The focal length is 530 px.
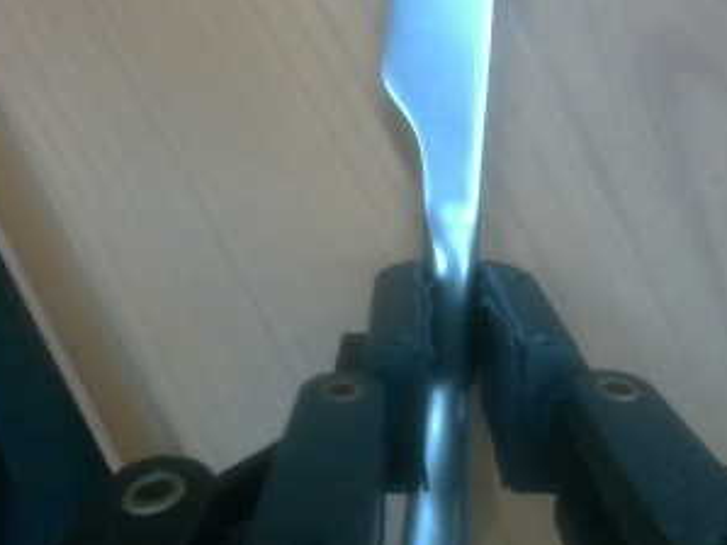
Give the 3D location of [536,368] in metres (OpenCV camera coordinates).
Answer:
(0.023, 0.013, 0.069)

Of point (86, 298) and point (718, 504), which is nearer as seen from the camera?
point (718, 504)

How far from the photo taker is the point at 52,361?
13.6cm

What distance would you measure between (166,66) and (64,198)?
0.04 metres

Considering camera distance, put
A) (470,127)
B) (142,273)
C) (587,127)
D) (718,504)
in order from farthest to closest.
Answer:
(142,273) → (587,127) → (470,127) → (718,504)

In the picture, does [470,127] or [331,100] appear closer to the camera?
[470,127]

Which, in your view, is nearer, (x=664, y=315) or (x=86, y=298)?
(x=664, y=315)

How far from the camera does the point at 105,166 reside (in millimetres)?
132

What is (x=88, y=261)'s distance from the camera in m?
0.13

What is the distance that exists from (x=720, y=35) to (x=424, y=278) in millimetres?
84

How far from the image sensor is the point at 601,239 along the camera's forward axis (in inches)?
4.33

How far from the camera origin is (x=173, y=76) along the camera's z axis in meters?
0.13

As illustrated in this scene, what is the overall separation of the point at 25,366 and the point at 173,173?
0.06 meters

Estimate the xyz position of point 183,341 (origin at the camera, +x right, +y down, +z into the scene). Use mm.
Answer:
(-42, 16, 129)

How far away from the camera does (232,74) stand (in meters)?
0.12

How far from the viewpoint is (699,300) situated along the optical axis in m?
0.11

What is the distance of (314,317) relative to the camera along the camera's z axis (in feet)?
0.40

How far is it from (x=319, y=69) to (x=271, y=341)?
0.208ft

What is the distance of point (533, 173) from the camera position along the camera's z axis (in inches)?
4.43

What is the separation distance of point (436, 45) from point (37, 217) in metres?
0.11

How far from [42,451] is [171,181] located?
0.07 metres

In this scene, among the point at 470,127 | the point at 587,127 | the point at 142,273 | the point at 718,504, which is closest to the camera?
the point at 718,504

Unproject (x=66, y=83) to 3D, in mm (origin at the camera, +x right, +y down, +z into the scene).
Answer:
(-72, -46, 133)
